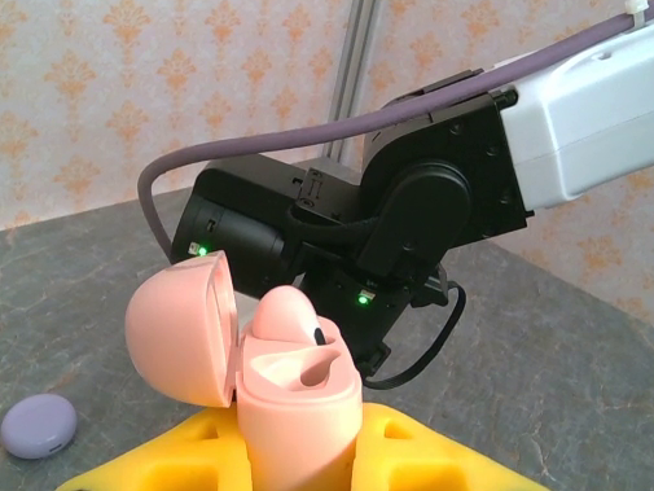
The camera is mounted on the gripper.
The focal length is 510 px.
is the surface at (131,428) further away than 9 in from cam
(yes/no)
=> Yes.
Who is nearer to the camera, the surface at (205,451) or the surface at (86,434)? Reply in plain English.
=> When the surface at (205,451) and the surface at (86,434) are compared by distance to the camera, the closer is the surface at (205,451).
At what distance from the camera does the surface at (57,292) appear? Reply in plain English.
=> The distance between the lens and the surface at (57,292) is 19.3 in.
